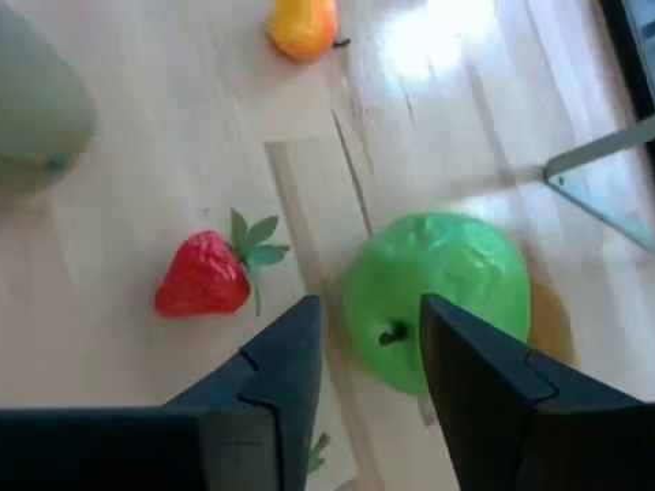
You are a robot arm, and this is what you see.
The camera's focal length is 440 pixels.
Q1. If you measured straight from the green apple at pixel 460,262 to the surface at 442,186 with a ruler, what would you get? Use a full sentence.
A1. From the green apple at pixel 460,262 to the surface at 442,186 it is 111 millimeters.

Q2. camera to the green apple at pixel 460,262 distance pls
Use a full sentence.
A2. Relative to the camera, the green apple at pixel 460,262 sits at a depth of 156 millimeters.

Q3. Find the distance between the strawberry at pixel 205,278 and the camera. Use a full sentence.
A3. The strawberry at pixel 205,278 lies at roughly 153 millimeters from the camera.

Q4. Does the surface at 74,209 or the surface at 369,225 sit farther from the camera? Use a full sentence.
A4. When the surface at 74,209 and the surface at 369,225 are compared by camera distance, the farther is the surface at 369,225.

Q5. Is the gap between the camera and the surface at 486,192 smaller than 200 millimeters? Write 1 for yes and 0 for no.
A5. 0

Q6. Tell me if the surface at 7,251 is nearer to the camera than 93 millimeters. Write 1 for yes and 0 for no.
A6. 0

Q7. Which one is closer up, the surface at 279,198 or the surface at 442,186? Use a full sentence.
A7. For the surface at 279,198 versus the surface at 442,186, closer to the camera is the surface at 279,198.

